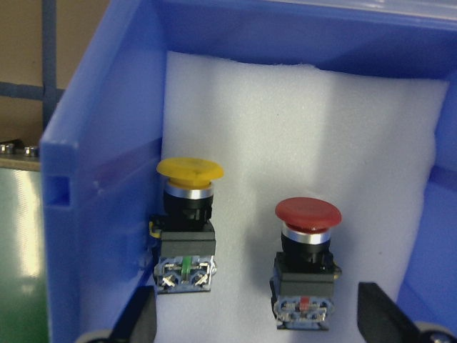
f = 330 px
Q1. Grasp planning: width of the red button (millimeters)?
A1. 38

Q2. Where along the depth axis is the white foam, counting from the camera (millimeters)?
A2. 218

